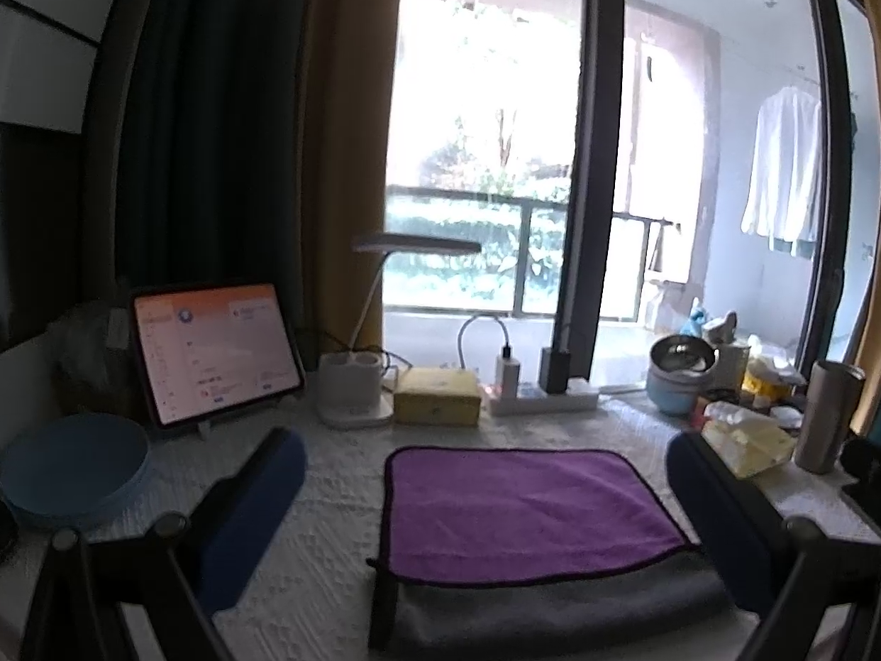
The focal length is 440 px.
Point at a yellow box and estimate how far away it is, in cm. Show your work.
Position in the image: (428, 396)
Endpoints: (394, 394), (480, 398)
Span in the image = √((480 - 394)² + (398 - 394)²) = 86 px
Physical span ≈ 11.7 cm
Depth = focal length · physical span / span in the image = 440 · 11.7 / 86 = 59.9 cm
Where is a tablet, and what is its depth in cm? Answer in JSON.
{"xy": [215, 351], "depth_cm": 49.4}
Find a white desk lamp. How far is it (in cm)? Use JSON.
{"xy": [349, 383], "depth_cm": 57.8}
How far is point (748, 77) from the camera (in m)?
0.88
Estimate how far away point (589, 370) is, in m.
0.88
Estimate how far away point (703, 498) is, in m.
0.08
